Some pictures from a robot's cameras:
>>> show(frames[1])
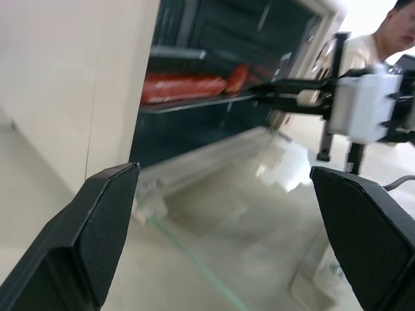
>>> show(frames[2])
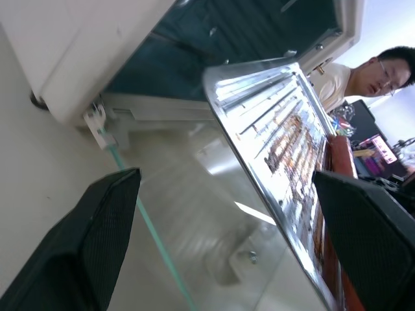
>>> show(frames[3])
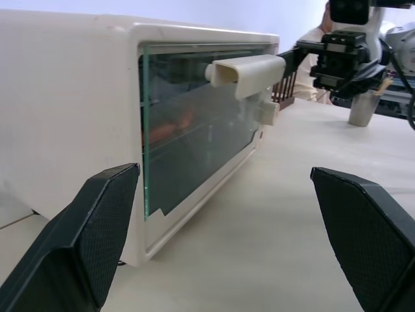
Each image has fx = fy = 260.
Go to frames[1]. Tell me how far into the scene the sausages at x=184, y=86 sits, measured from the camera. about 0.21 m
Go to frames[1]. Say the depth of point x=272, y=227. about 0.24 m
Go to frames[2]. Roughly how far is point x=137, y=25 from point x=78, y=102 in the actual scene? about 0.06 m
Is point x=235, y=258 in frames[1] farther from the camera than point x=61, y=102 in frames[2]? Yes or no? yes
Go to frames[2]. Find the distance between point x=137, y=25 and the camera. about 0.11 m
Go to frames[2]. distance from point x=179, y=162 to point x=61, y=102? about 0.11 m
